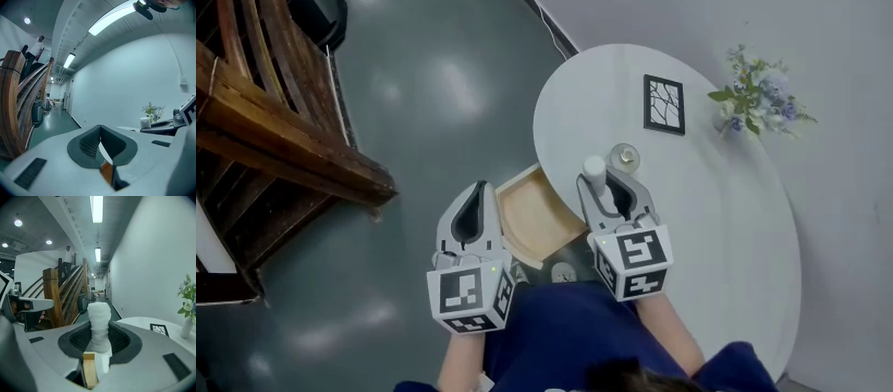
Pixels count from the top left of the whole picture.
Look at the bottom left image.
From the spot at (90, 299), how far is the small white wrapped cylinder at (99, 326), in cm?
328.0

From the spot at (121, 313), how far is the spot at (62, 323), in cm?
141.8

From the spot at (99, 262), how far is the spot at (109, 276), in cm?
97.3

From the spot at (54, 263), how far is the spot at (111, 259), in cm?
265.7

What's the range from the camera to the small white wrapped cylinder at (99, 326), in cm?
9.6

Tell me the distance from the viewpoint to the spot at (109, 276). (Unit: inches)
126.1

